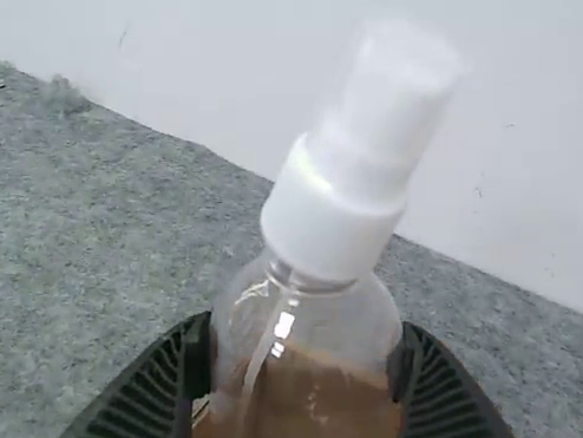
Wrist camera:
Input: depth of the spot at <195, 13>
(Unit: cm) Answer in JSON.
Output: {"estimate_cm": 28.4}
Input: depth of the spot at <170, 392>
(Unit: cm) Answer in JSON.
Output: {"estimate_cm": 10.1}
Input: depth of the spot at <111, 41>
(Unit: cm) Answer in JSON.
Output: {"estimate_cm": 32.4}
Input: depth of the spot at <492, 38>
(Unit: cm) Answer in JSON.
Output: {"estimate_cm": 21.6}
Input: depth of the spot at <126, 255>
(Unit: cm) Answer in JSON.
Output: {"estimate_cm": 23.7}
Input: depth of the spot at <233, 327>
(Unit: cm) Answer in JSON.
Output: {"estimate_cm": 12.0}
